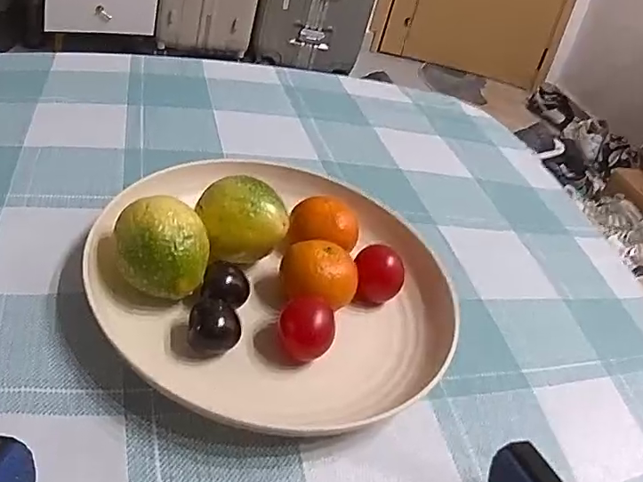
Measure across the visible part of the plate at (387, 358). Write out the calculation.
True size ≈ 19.4 cm
Edge pixels: (82, 253), (455, 342)
Size in the image = √((455 - 82)² + (342 - 253)²) = 383 px
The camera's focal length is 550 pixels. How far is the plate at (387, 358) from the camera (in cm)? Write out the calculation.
Distance = focal length · true size / size in the image = 550 · 19.4 / 383 = 27.9 cm
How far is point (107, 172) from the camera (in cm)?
35.7
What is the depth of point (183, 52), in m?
1.546
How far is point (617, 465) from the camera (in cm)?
25.4
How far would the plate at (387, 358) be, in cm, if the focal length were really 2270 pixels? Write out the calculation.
Distance = focal length · true size / size in the image = 2270 · 19.4 / 383 = 115.0 cm
